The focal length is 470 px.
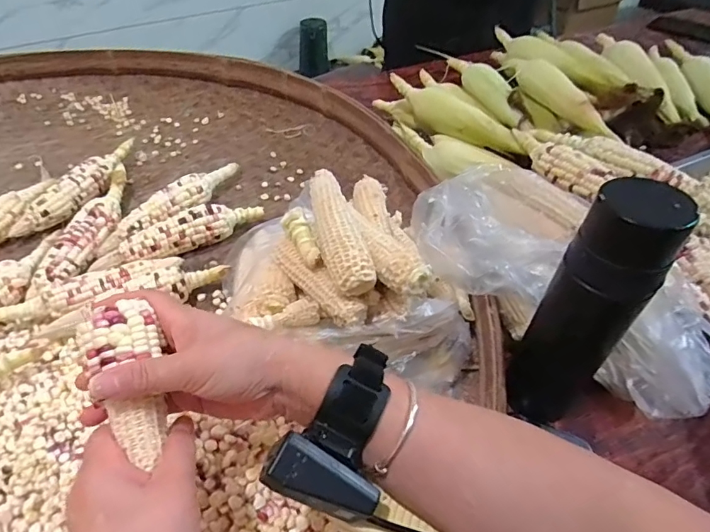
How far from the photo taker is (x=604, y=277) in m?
0.339

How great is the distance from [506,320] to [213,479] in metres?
0.321

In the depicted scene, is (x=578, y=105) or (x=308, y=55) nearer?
(x=578, y=105)

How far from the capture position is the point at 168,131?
81.2 centimetres

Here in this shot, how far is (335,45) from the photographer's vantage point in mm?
2617

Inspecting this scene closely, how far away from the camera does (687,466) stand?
17.89 inches

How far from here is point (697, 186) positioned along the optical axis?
2.073 feet

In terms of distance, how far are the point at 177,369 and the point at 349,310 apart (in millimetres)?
163

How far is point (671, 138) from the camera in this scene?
2.723 ft

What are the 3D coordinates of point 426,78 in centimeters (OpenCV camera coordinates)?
(13.3, -35.6, 90.8)

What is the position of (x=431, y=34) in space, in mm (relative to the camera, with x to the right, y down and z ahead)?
(173, -533, 1104)

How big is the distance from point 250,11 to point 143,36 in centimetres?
53.4

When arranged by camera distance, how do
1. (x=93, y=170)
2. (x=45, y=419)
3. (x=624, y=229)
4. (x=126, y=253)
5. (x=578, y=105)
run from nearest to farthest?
(x=624, y=229) → (x=45, y=419) → (x=126, y=253) → (x=93, y=170) → (x=578, y=105)

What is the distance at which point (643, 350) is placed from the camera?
0.416m

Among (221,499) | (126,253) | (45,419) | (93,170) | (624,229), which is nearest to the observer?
(624,229)

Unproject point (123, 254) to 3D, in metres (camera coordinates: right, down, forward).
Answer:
(-0.284, -0.013, 0.552)

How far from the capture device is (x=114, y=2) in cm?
203.2

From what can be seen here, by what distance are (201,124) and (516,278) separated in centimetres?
62.9

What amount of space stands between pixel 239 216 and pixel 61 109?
530mm

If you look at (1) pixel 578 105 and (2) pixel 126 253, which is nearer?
(2) pixel 126 253

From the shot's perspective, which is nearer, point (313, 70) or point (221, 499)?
point (221, 499)

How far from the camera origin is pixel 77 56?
0.850 metres

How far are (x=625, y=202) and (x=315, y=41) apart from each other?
2.310 metres
